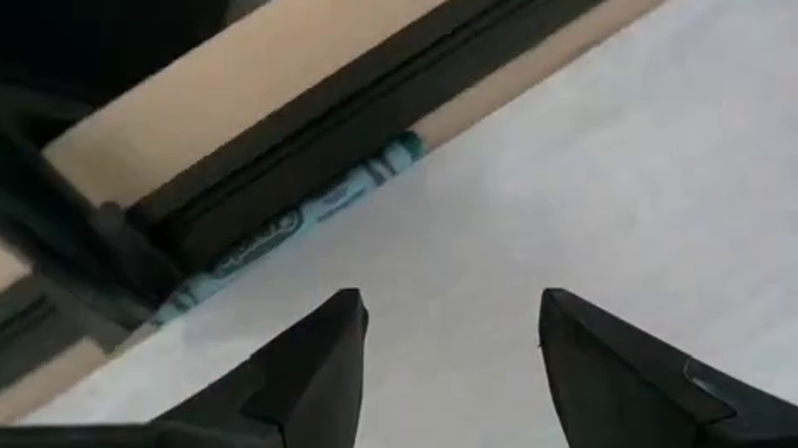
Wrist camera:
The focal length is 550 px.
1. In the end effector frame, what up/down move lines me up with the dark frame rail at x=415, y=73 (cm)? Tell me briefly.
Should be 4.3 centimetres up.
2. what's the forward distance to the dark frame rail at x=415, y=73 from the fingertips along the gripper's pointing direction
(in cm) Tell me briefly.
It's 4.3 centimetres.
3. How far must the arm move sideways so the gripper is aligned with the dark frame rail at x=415, y=73 (cm)? Tell me briefly.
It comes to 0.7 centimetres left.
